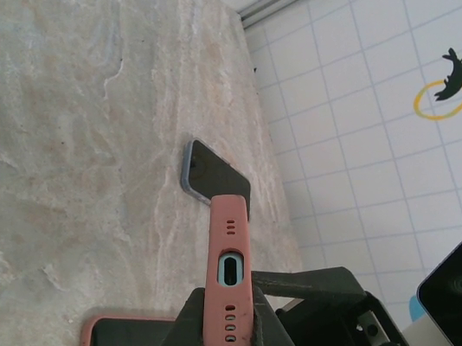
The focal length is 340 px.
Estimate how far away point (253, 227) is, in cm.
53.3
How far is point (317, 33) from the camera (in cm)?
67.2
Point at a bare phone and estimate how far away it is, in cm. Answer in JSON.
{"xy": [209, 177], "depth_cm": 44.2}
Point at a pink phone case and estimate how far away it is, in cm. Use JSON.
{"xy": [228, 304], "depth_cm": 8.1}
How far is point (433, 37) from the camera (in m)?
0.575
